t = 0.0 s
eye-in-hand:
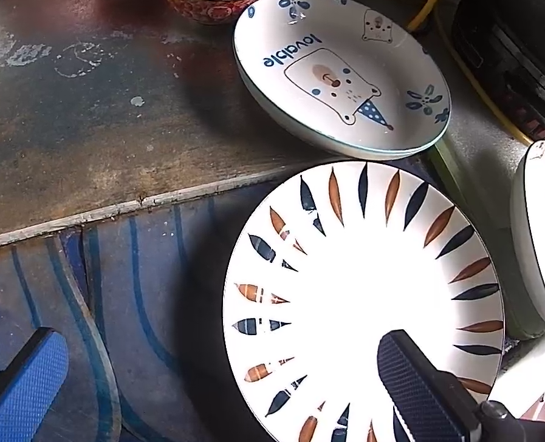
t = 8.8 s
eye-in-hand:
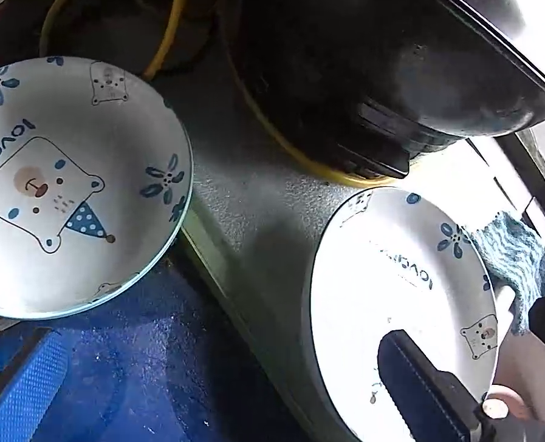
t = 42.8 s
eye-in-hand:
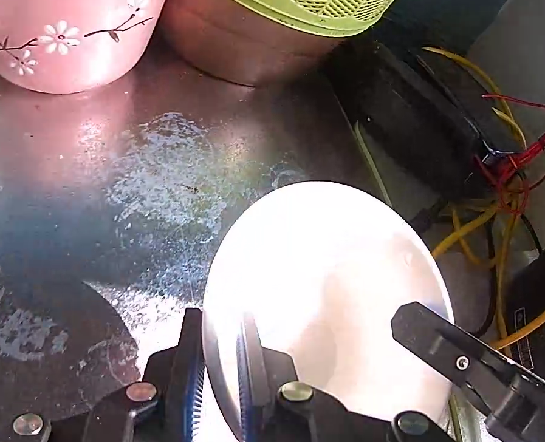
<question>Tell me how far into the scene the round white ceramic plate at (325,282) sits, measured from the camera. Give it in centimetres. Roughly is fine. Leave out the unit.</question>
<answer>15</answer>
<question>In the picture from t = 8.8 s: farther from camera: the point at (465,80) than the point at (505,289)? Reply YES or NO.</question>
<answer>NO.</answer>
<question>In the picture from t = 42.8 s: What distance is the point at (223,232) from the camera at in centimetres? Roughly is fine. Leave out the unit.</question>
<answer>26</answer>
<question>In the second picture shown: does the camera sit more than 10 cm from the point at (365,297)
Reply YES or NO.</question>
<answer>YES.</answer>
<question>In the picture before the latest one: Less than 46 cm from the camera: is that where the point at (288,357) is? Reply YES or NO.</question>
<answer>YES.</answer>
